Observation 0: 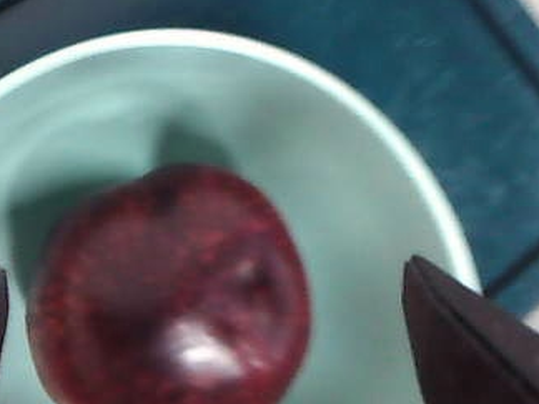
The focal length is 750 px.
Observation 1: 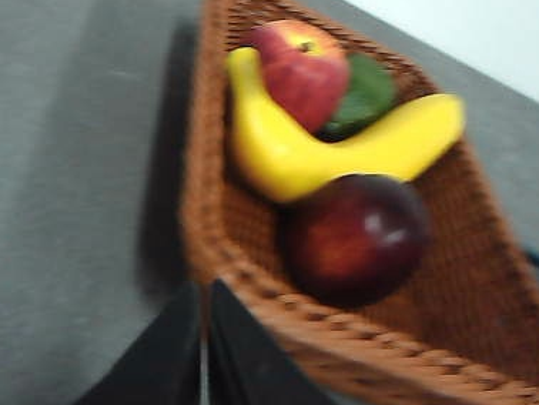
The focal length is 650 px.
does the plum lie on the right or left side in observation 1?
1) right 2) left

1

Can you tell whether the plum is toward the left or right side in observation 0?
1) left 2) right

1

